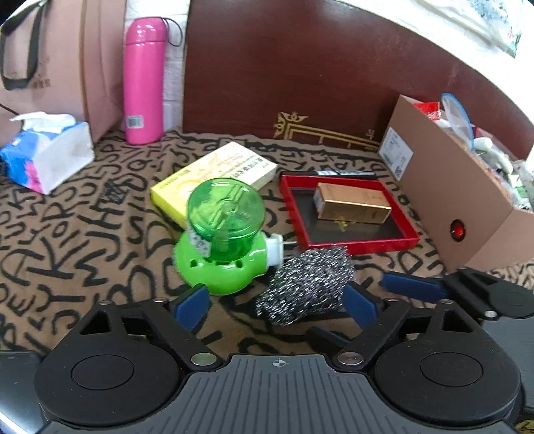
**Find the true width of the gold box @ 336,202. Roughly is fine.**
4 cm

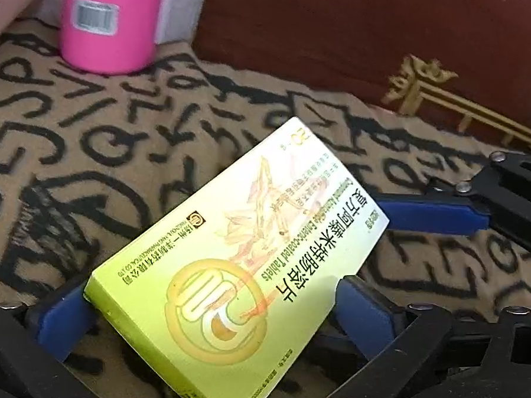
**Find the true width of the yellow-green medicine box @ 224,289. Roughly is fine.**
6 cm

